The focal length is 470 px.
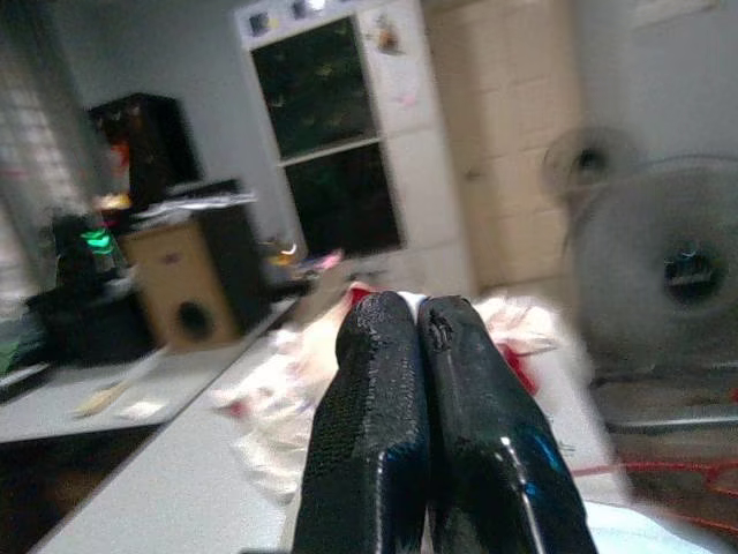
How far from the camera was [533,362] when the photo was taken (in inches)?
29.80

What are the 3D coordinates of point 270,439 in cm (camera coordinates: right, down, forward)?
(-14.5, 22.4, 65.0)

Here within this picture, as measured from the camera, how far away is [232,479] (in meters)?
0.64

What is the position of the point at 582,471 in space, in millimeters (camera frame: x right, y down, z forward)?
(231, 210, 507)

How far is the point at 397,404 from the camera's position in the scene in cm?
6.2

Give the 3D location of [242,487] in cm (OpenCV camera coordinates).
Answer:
(-17.4, 27.5, 61.2)

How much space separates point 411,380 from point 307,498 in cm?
2.1

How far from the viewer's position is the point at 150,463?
28.58 inches

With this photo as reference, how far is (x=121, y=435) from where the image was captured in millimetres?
853

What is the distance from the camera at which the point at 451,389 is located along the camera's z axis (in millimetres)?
66

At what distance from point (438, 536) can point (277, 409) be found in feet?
2.14

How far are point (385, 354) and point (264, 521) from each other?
1.848ft

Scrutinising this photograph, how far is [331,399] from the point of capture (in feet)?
0.21

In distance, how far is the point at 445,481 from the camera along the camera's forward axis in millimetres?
60

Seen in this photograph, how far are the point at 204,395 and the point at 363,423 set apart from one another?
0.92m

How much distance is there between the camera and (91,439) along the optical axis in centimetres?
85.9

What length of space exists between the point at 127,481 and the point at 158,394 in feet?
0.91
